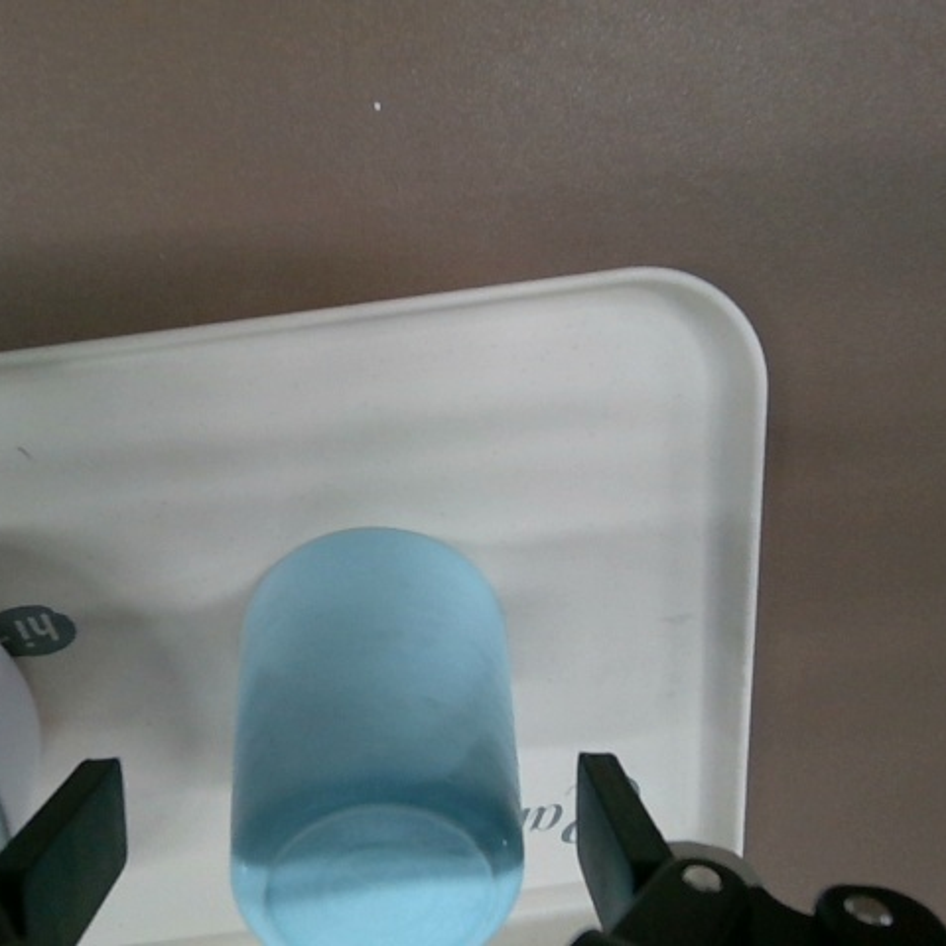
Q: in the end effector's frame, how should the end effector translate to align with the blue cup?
0.6 cm right, 1.8 cm up

